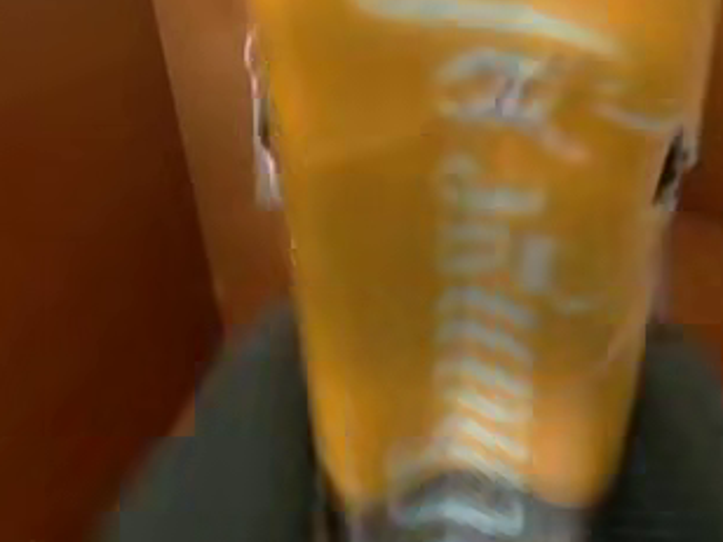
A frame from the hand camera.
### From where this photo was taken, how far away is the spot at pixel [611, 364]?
~62 mm

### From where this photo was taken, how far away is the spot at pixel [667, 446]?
~69 mm

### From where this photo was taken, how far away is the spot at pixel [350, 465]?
~66 mm

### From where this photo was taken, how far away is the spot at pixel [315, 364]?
~63 mm

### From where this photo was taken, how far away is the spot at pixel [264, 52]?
~55 mm

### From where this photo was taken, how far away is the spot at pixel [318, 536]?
~67 mm

